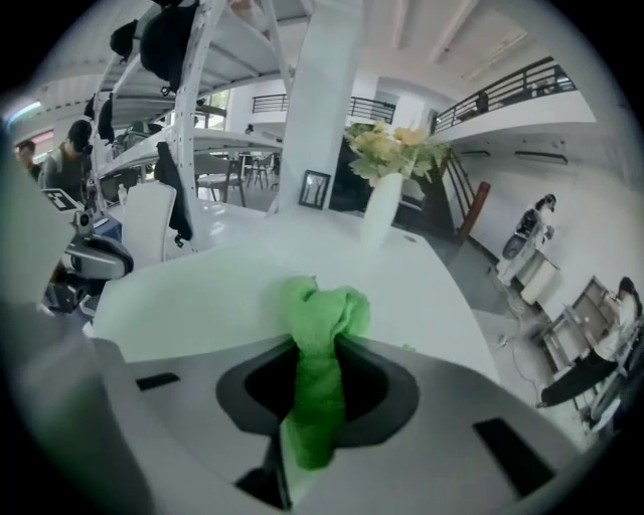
When pixel (x=193, y=349) and pixel (x=234, y=277) are compared by distance to the camera, the closer is pixel (x=193, y=349).
The distance between the lens and pixel (x=235, y=262) is 27.4 cm.
From the viewpoint of this photo, pixel (x=246, y=238) is 34.9 cm away.
